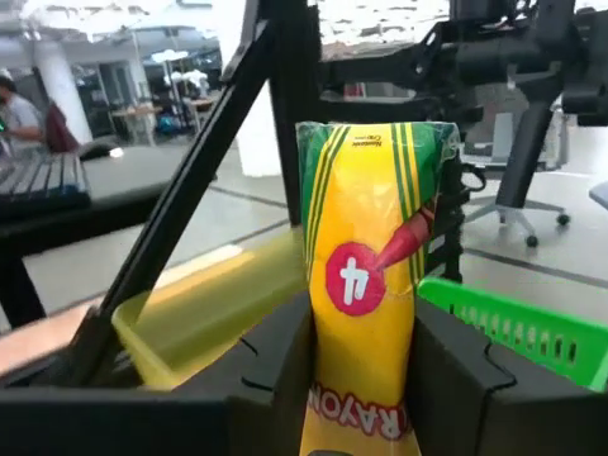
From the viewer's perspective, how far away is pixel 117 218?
604mm

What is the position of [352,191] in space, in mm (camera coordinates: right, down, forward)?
(10, -7, 84)

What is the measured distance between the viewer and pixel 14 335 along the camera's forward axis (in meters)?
0.389

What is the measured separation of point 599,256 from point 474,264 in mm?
600

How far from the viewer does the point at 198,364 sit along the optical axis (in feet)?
1.007

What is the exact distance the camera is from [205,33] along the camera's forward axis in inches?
161.50

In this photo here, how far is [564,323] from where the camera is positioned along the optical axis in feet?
0.696

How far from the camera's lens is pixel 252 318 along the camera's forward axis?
1.144ft

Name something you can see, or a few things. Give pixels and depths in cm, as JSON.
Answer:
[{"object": "crayon box", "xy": [373, 291], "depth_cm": 8.3}]

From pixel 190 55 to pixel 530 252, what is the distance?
140.72 inches

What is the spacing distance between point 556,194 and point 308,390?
10.683 feet

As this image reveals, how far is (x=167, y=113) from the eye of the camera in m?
4.193

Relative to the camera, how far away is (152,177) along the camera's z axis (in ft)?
2.242

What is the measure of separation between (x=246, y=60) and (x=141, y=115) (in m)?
4.243

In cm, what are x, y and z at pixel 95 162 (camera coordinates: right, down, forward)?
(-45.9, -14.4, 91.7)

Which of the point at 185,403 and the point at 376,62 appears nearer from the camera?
the point at 185,403

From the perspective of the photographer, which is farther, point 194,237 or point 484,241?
point 194,237

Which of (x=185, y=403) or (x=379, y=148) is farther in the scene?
(x=379, y=148)
